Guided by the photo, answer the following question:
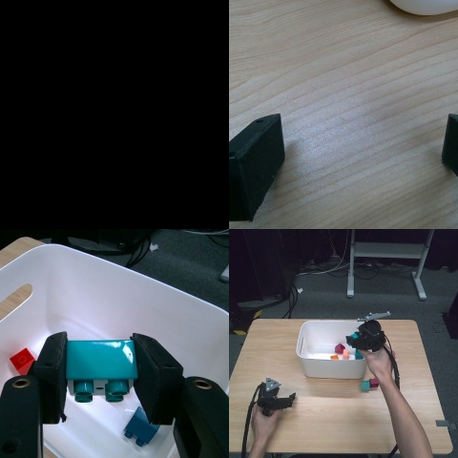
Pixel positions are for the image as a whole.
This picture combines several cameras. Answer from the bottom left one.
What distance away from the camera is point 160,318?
9.93 inches

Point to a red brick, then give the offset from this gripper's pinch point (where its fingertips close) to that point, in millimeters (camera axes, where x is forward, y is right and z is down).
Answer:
(23, 360), offset (190, -131, 19)

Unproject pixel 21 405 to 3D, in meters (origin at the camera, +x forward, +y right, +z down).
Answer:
(0.058, -0.028, 0.019)

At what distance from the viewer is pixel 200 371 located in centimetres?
25.2

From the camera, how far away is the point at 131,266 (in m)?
1.513

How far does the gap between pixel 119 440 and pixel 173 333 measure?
5.92 inches

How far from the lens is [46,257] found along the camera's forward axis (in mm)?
271

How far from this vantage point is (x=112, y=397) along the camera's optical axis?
10.1 centimetres

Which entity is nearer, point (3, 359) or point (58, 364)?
point (58, 364)

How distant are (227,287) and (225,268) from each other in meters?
0.136

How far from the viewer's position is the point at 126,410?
0.957 ft

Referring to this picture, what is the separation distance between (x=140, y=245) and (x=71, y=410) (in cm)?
162.2

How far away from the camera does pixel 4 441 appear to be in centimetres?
4.6

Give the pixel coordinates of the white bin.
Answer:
(96, 281)

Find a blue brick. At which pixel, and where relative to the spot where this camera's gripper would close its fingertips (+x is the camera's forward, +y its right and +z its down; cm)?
(138, 425), offset (14.7, 3.7, 9.2)

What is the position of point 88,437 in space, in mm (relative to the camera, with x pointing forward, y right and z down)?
(268, -35, 123)

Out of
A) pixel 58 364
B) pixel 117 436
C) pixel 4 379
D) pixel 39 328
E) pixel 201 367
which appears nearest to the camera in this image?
pixel 58 364

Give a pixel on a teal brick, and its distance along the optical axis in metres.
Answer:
(100,360), 0.098 metres

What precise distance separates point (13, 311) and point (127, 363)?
23.7 cm

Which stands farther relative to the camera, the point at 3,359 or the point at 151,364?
the point at 3,359

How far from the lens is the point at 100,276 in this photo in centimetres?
26.0
